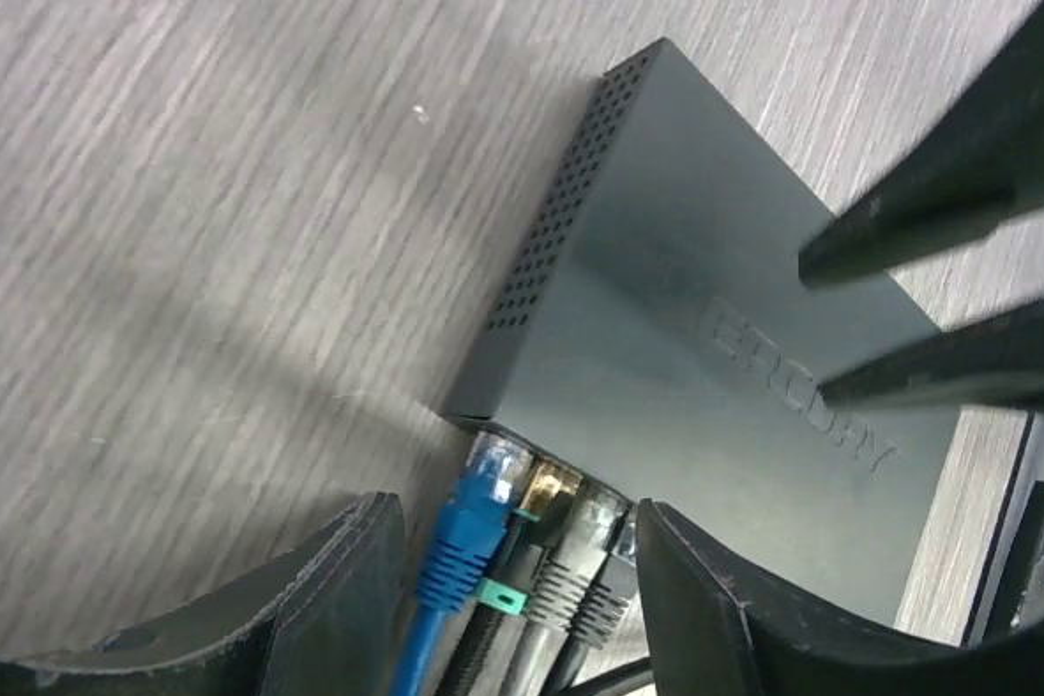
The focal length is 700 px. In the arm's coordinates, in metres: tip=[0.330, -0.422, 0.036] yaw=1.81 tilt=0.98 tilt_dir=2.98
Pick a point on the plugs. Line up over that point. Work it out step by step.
Plugs: at (527, 532)
Where the gripper would land: (509, 511)
Error right in the image ≈ 0.005 m
Error up in the image ≈ -0.004 m
Image right, in the arm's axes = (cos(yaw), sin(yaw)) = (cos(1.81), sin(1.81)) = (-0.237, 0.972)
Image up, in the arm's axes = (-sin(yaw), cos(yaw)) = (-0.972, -0.237)
Move = error right · image right + error up · image up = 0.005 · (-0.237, 0.972) + (-0.004) · (-0.972, -0.237) = (0.003, 0.006) m
New position = tip + move = (0.330, -0.422) + (0.003, 0.006) = (0.333, -0.416) m
Length of the move = √(0.003² + 0.006²) = 0.007 m
Lined up already (within 0.02 m)? 0.007 < 0.02, so yes
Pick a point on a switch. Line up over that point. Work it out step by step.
Switch: at (707, 354)
Where the gripper would land: (509, 511)
Error right in the image ≈ 0.051 m
Error up in the image ≈ 0.036 m
Image right, in the arm's axes = (cos(yaw), sin(yaw)) = (cos(1.81), sin(1.81)) = (-0.237, 0.972)
Image up, in the arm's axes = (-sin(yaw), cos(yaw)) = (-0.972, -0.237)
Move = error right · image right + error up · image up = 0.051 · (-0.237, 0.972) + 0.036 · (-0.972, -0.237) = (-0.047, 0.041) m
New position = tip + move = (0.330, -0.422) + (-0.047, 0.041) = (0.283, -0.381) m
Length of the move = √((-0.047)² + 0.041²) = 0.062 m
Lined up already (within 0.02 m)? 0.062 ≥ 0.02, so no
